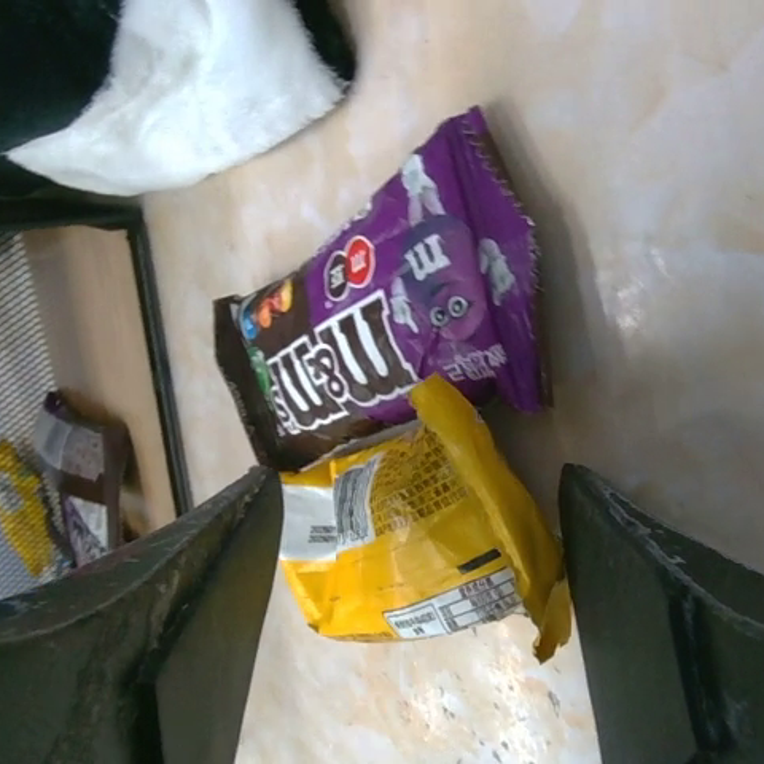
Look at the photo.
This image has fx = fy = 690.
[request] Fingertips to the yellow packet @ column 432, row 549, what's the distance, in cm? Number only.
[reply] 1.5
